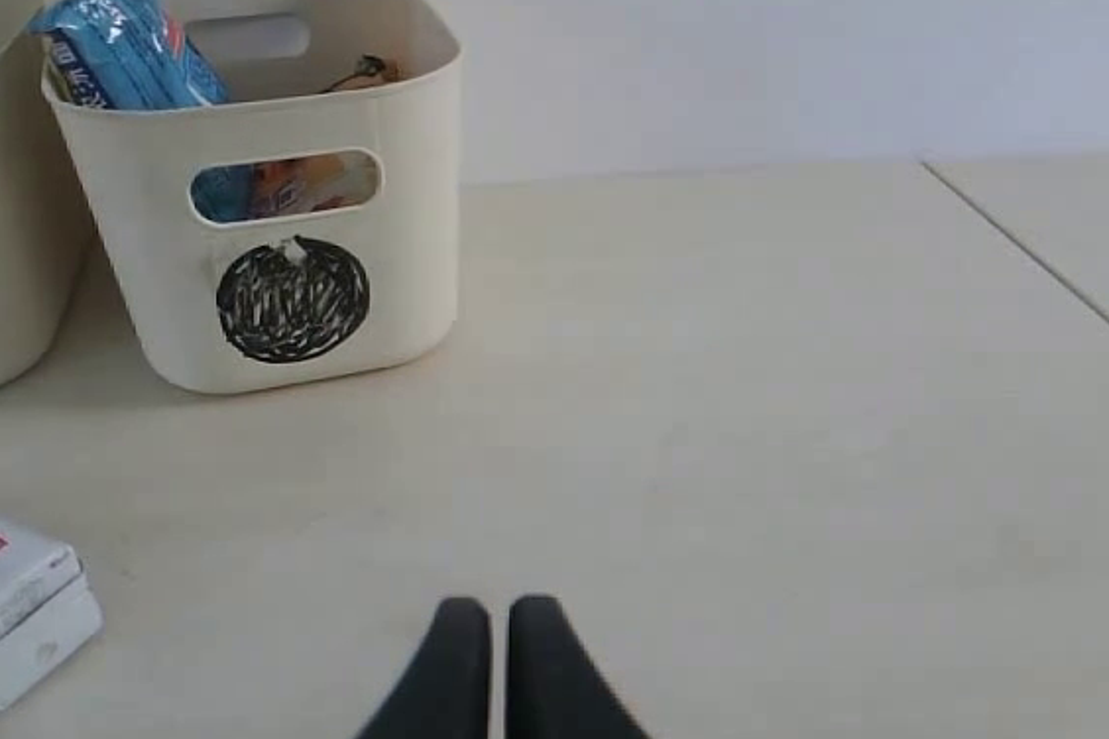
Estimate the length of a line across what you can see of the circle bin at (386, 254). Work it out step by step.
Real size ≈ 15.7 cm
Edge pixels: (83, 183), (457, 183)
Apparent size = 457 - 83 = 374 px
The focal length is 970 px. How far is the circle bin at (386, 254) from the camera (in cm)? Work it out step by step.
Depth = focal length · real size / apparent size = 970 · 15.7 / 374 = 40.7 cm
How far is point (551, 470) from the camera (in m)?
0.42
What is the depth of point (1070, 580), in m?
0.36
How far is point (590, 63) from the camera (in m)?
0.62
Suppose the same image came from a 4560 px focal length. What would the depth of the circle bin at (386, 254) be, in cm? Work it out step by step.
Depth = focal length · real size / apparent size = 4560 · 15.7 / 374 = 191.4 cm
